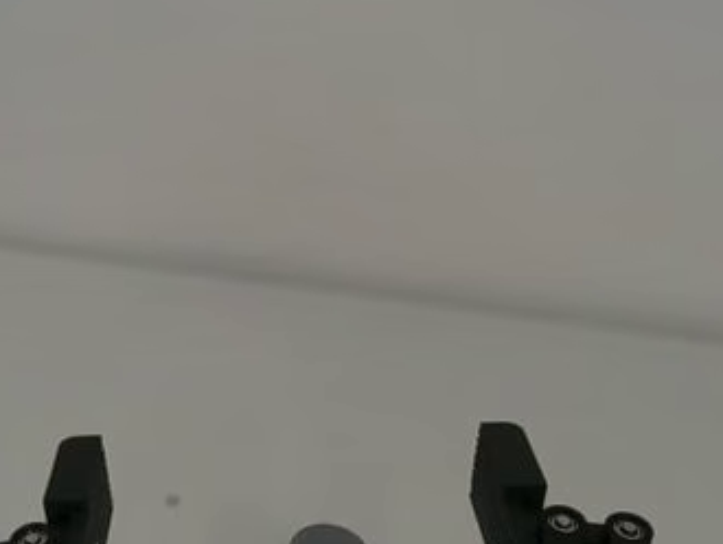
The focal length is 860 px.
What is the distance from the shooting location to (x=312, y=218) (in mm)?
447

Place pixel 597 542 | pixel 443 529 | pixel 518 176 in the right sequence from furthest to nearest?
1. pixel 518 176
2. pixel 443 529
3. pixel 597 542

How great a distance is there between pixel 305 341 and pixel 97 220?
14.1cm

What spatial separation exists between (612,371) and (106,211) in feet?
0.890

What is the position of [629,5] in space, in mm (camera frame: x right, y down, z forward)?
(109, -109, 379)

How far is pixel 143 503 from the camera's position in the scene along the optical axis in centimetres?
32.0

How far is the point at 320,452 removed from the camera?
0.353 metres

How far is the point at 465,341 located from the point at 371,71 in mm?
135

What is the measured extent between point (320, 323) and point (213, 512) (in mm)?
130

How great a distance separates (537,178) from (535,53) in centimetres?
6.1

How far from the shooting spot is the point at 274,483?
0.336 m

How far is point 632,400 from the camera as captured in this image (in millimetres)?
407

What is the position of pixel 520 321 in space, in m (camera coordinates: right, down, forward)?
(0.079, 0.026, 0.447)

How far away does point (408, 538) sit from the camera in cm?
32.3

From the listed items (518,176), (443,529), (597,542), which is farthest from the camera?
(518,176)

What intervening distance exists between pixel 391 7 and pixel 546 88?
7.8 cm

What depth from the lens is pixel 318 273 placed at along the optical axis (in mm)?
466

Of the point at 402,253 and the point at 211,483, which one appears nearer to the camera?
the point at 211,483

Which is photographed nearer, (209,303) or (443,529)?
(443,529)

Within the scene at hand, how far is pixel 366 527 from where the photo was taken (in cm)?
32.4

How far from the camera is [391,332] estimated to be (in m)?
0.428

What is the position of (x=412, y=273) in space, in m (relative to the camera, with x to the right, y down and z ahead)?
(0.026, 0.001, 0.461)
